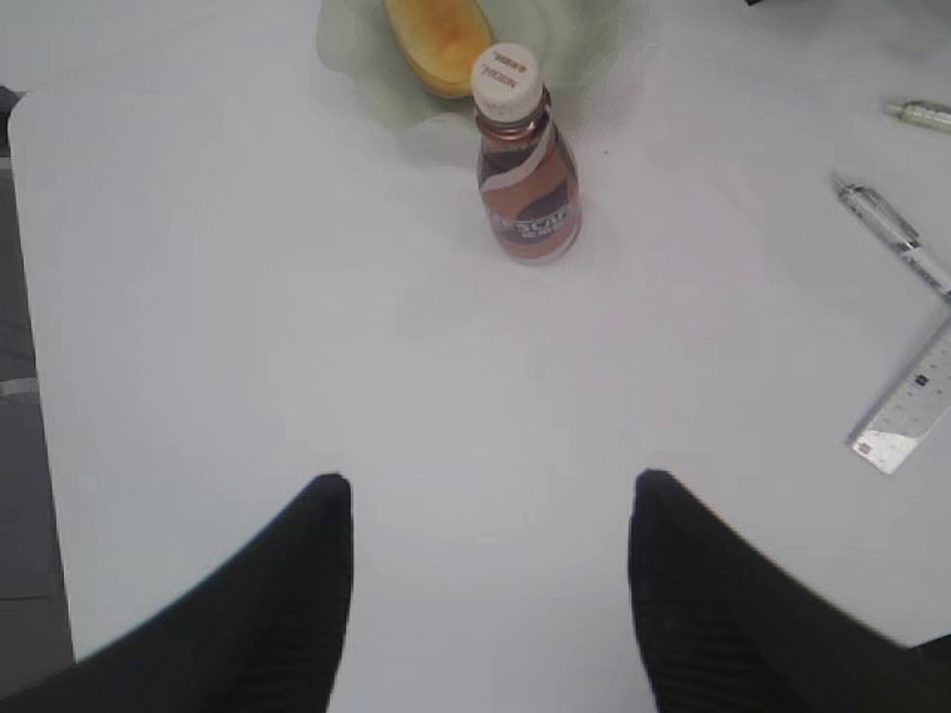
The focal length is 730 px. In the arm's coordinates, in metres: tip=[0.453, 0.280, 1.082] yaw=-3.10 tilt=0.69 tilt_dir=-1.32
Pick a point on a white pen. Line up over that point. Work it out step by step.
White pen: pixel (859, 199)
Spot straight below the gripper: (576, 555)
Gap right in the picture ≈ 0.178 m
Gap up in the picture ≈ 0.207 m
Picture right, in the arm's axes = (cos(yaw), sin(yaw)) = (cos(-3.10), sin(-3.10)) = (-0.999, -0.042)
Picture up, in the arm's axes = (-sin(yaw), cos(yaw)) = (0.042, -0.999)
Move = gap right × picture right + gap up × picture up = 0.178 × (-0.999, -0.042) + 0.207 × (0.042, -0.999) = (-0.169, -0.214) m
Goal = tip + move = (0.453, 0.280) + (-0.169, -0.214) = (0.284, 0.066) m
Distance to move = √((-0.169)² + (-0.214)²) = 0.273 m
Lined up before the move (within 0.02 m)? 0.273 ≥ 0.02, so no
